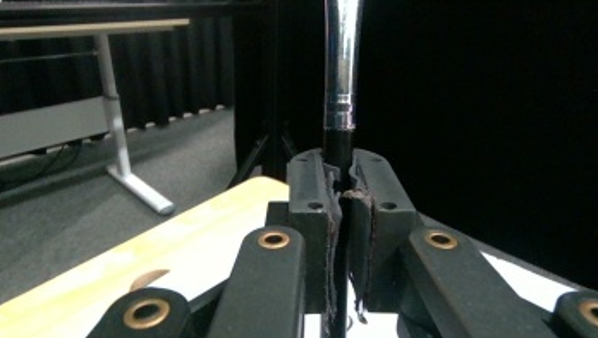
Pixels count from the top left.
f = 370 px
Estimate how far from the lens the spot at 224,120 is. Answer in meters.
2.44
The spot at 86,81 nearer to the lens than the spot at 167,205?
No.
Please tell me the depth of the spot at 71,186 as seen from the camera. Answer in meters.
1.65
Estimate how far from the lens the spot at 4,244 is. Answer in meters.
1.30
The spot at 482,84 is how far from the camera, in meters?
0.61
